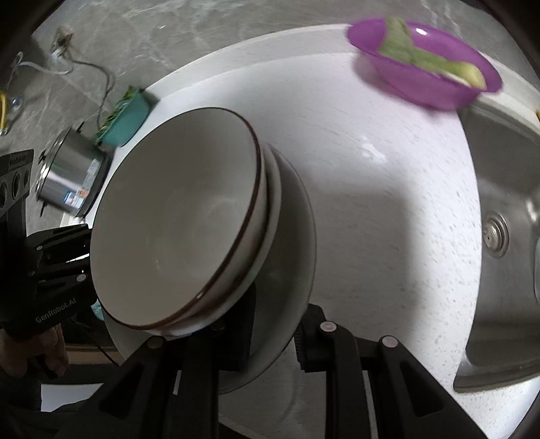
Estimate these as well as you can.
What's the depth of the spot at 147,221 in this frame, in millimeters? About 135mm
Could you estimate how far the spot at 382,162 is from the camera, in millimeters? About 179mm
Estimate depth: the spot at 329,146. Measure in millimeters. About 207mm
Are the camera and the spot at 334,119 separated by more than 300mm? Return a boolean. False
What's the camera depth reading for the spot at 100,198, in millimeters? About 442mm
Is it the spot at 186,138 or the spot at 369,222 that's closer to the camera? The spot at 186,138
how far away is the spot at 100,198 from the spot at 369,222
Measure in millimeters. About 643mm
